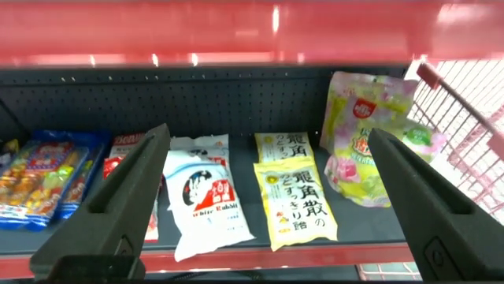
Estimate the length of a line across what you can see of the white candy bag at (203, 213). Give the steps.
Actual size ≈ 19.3 cm
Opposite edges: (185, 151), (214, 249)
Size in the image = √((214 - 185)² + (249 - 151)²) = 102 px
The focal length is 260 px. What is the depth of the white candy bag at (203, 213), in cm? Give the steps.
Depth = focal length × actual size / size in the image = 260 × 19.3 / 102 = 49.2 cm
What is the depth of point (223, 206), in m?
0.460
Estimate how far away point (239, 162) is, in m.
0.585
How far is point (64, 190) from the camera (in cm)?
50.3
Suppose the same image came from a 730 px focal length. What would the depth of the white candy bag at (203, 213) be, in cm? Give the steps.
Depth = focal length × actual size / size in the image = 730 × 19.3 / 102 = 138.1 cm
